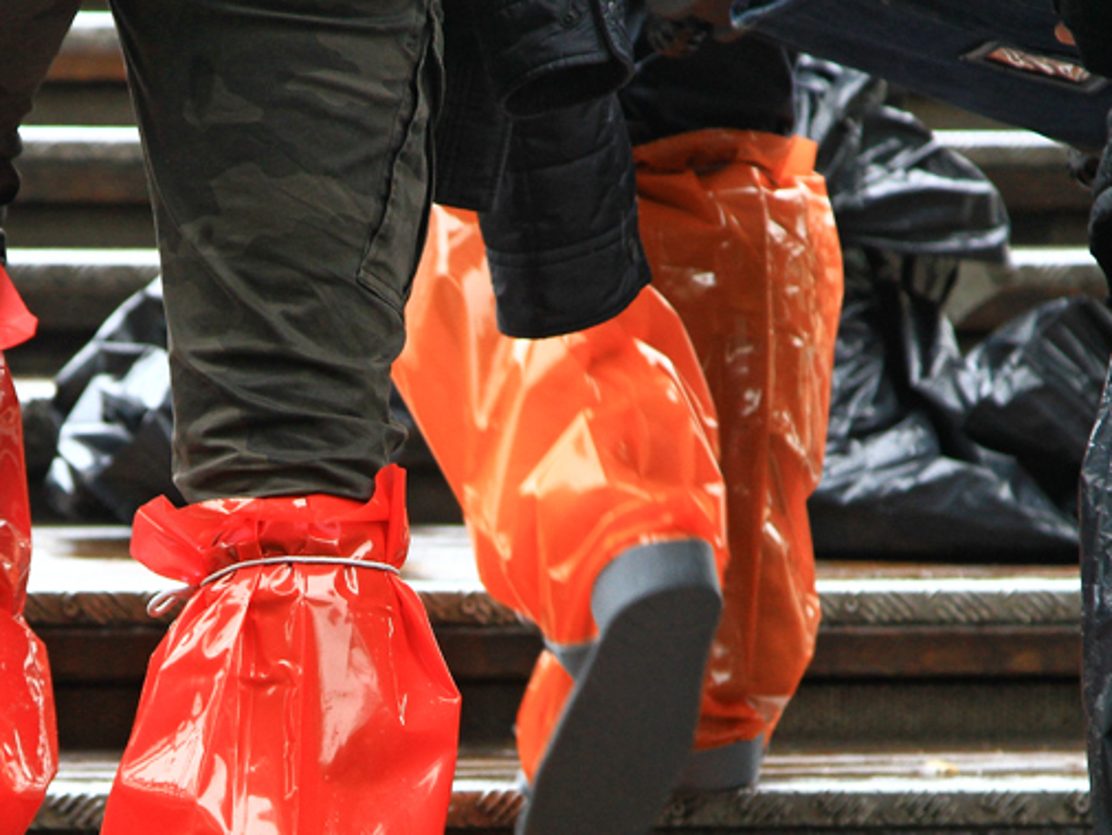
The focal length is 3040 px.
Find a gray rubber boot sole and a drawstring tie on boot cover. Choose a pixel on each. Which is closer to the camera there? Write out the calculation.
Gray rubber boot sole: pixel (623, 710), depth ≈ 183.2 cm
Drawstring tie on boot cover: pixel (234, 570), depth ≈ 152.8 cm
Depths: 152.8 < 183.2
Closer to the camera: drawstring tie on boot cover
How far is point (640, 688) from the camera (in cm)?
182.8
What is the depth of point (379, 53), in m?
1.51
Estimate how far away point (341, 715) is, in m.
1.52
